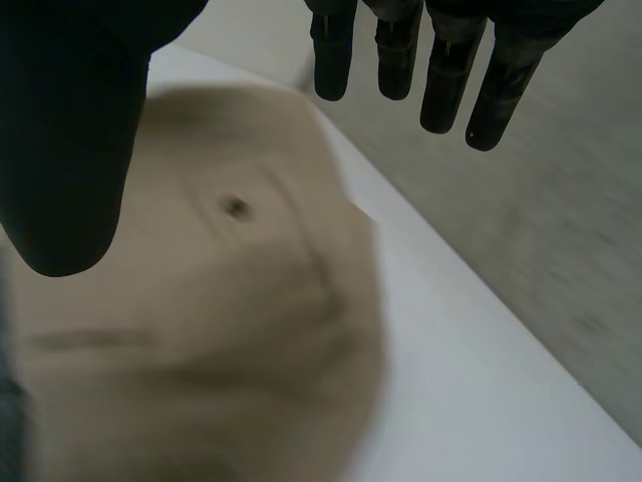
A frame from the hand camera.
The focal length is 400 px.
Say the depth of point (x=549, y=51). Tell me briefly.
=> Roughly 23 inches from the viewpoint.
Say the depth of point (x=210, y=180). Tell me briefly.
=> Roughly 9 inches from the viewpoint.
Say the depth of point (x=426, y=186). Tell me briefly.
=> Roughly 29 inches from the viewpoint.
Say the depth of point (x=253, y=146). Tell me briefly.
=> Roughly 10 inches from the viewpoint.
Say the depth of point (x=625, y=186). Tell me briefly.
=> Roughly 21 inches from the viewpoint.
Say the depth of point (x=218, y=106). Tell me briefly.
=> Roughly 10 inches from the viewpoint.
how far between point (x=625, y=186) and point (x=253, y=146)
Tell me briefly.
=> About 21 inches apart.
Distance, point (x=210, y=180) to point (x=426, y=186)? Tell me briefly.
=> About 23 inches apart.
